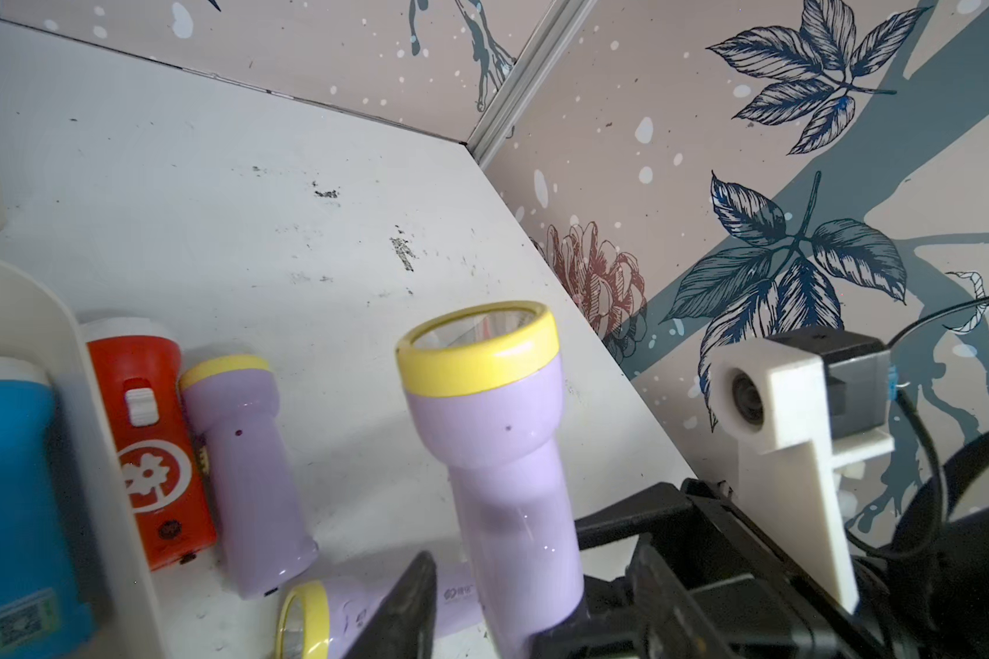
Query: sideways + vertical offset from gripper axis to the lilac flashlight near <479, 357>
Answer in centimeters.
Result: left: 1.2 and up: 4.4
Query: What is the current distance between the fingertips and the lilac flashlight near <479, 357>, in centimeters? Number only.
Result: 4.9
